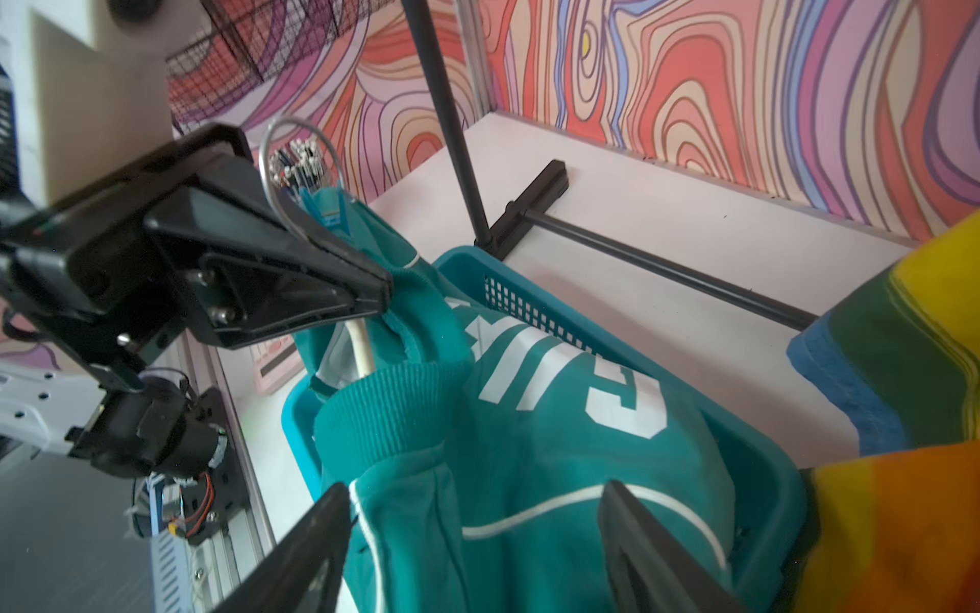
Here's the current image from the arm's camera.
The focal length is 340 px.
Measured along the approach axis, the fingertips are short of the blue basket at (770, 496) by 81 millimeters.
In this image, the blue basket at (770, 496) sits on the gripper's right.
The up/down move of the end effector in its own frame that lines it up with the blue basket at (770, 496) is 107 millimeters down.
